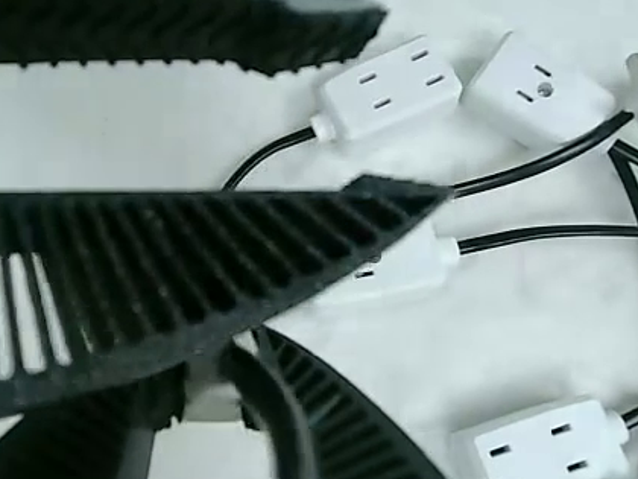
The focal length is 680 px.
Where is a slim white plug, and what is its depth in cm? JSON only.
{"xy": [527, 95], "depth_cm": 25.9}
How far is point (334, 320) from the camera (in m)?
0.25
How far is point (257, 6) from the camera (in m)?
0.09
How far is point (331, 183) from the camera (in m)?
0.27
